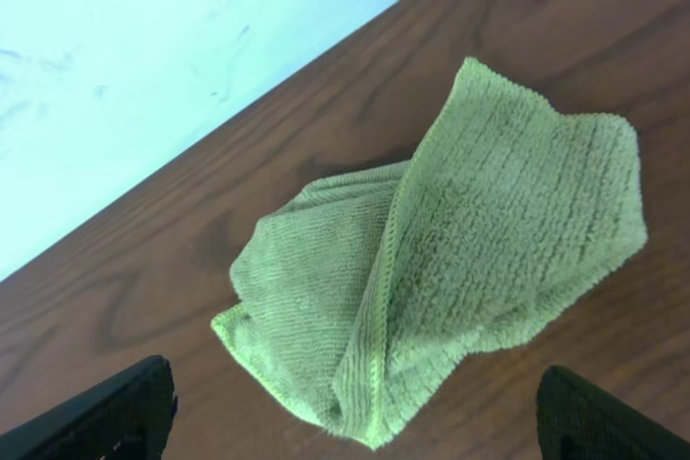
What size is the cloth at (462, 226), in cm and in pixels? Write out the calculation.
Real size ≈ 19.1 cm
Endpoints: (262, 383), (607, 114)
Size in the image = √((607 − 262)² + (383 − 114)²) = 437 px
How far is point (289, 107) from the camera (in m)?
0.262
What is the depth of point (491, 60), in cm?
21.6
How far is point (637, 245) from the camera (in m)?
0.150
